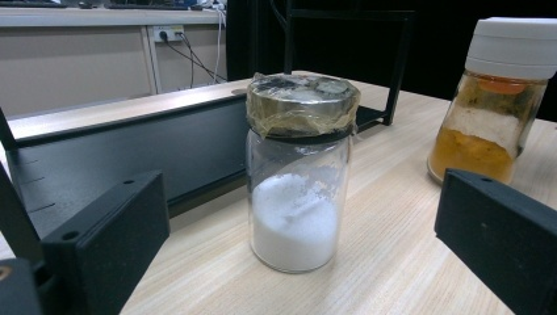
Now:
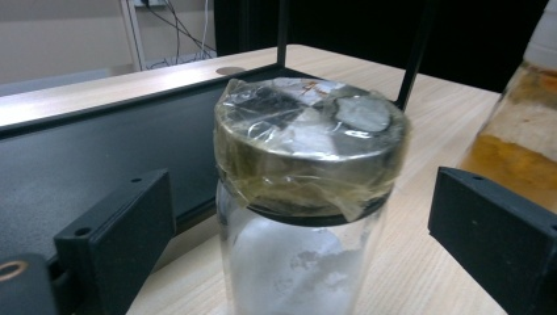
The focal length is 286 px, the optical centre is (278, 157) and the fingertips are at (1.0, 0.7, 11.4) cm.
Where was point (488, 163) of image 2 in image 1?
[449, 147]
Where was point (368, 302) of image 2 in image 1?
[351, 242]
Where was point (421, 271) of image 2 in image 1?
[394, 224]
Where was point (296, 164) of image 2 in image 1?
[293, 105]
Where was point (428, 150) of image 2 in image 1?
[411, 147]
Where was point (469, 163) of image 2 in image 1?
[436, 150]
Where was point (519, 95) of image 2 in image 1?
[464, 94]
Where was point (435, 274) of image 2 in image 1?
[405, 226]
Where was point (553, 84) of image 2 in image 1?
[486, 84]
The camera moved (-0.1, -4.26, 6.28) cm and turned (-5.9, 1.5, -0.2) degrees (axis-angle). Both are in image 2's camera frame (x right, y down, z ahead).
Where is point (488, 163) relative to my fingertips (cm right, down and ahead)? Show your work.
In image 1: (449, 147)
Lens distortion: small
Corrected for the turn = (449, 147) rotated by (5.9, -1.5, 0.2) degrees = (441, 118)
Disparity in x = 441 - 488 = -47 px
Pixels from centre = 441 - 278 = 163 px
Depth = (focal length * move right - pixels from centre * move ahead) / disparity = (286 * (-0.1) - 163 * 6.28) / (-47) = (-28.6 - 1023.64) / (-47) = -1052.24 / (-47) = 22.4 cm
Right of the camera = (x - centre x) * depth / focal length = (488 - 278) * 22.4 / 286 = 16.4 cm
Down from the camera = (y - centre y) * depth / focal length = (163 - 157) * 22.4 / 286 = 0.5 cm
Offset = (right, down, depth) - fingertips = (16.4, 0.5, 22.4) - (1.0, 0.7, 11.4) = (15.4, -0.2, 11.0) cm
Is that point where the fingertips would close? no
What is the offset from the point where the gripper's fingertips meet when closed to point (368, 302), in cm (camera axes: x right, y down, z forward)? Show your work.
In image 1: (351, 242)
Lens distortion: small
Corrected for the turn = (351, 242) rotated by (5.9, -1.5, 0.2) degrees = (341, 211)
Disparity in y = 211 - 302 = -91 px
Pixels from centre = 211 - 157 = 54 px
Depth = (focal length * move down - pixels from centre * move ahead) / disparity = (286 * (-4.26) - 54 * 6.28) / (-91) = (-1218.36 - 339.12) / (-91) = -1557.48 / (-91) = 17.1 cm
Right of the camera = (x - centre x) * depth / focal length = (368 - 278) * 17.1 / 286 = 5.4 cm
Down from the camera = (y - centre y) * depth / focal length = (302 - 157) * 17.1 / 286 = 8.7 cm
Offset = (right, down, depth) - fingertips = (5.4, 8.7, 17.1) - (1.0, 0.7, 11.4) = (4.4, 8.0, 5.7) cm
Is that point where the fingertips would close? no
